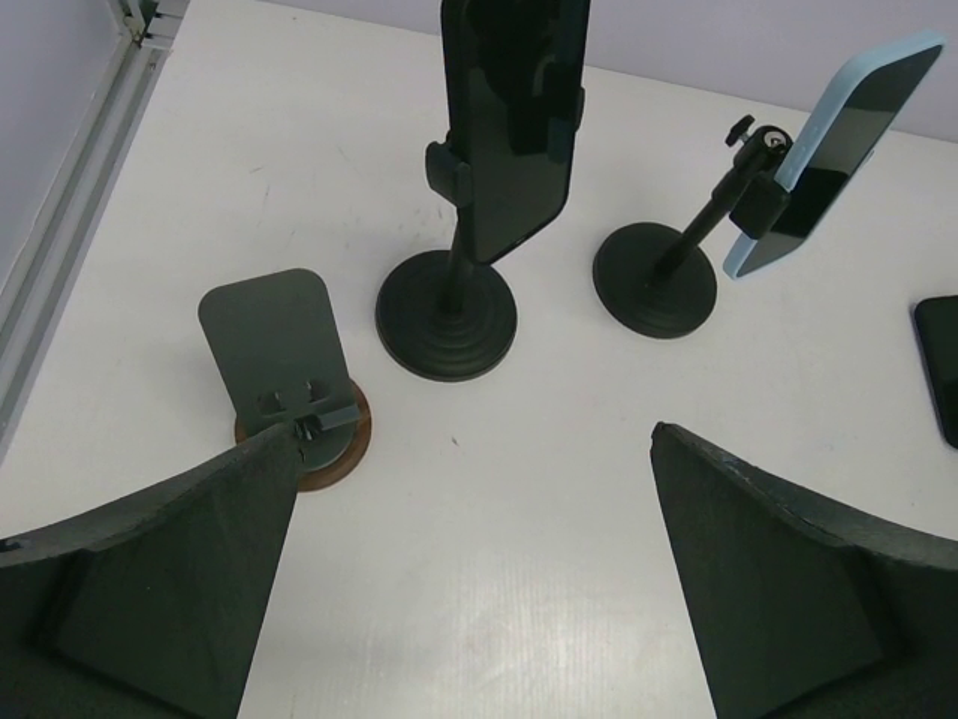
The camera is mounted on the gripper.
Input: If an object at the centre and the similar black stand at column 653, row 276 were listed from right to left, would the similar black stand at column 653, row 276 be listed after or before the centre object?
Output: Before.
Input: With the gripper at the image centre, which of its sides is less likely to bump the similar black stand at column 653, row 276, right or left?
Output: Left.
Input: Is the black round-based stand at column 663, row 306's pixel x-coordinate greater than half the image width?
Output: Yes.
